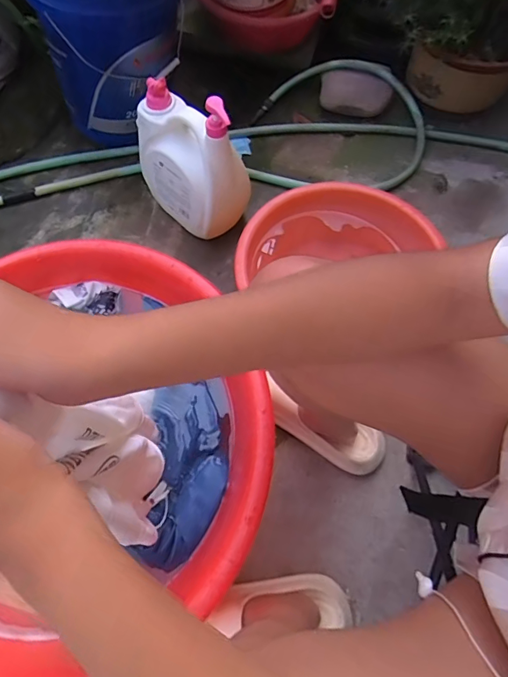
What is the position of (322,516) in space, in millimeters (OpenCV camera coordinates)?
(101, 265, 706)

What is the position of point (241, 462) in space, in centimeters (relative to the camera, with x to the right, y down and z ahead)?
(-2.1, 16.7, 61.9)

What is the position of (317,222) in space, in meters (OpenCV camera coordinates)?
(0.122, -0.230, 0.817)

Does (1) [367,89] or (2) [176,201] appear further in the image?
(1) [367,89]

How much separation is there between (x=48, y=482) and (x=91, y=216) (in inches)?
33.18

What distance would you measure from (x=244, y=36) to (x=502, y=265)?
1.029m

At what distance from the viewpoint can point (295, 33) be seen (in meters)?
0.938

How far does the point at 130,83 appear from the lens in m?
0.814

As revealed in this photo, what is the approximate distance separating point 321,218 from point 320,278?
0.595 meters

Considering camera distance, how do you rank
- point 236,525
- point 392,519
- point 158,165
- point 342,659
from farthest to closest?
point 158,165 → point 392,519 → point 236,525 → point 342,659

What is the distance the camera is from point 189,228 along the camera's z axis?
880 millimetres

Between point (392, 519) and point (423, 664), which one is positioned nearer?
point (423, 664)

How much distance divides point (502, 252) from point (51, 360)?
9.74 inches

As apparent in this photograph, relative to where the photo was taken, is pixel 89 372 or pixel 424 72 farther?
pixel 424 72

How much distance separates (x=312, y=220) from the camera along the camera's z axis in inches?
32.04

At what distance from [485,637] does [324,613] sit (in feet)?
0.949

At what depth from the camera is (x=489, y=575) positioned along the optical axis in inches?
14.14

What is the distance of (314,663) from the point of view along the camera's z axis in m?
0.319

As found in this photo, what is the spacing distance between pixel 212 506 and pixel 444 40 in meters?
0.925

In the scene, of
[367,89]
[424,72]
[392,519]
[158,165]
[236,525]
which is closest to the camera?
[236,525]

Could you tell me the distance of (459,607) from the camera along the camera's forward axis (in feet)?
1.396

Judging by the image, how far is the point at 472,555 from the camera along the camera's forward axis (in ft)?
1.593

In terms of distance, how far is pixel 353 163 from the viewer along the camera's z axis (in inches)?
38.64
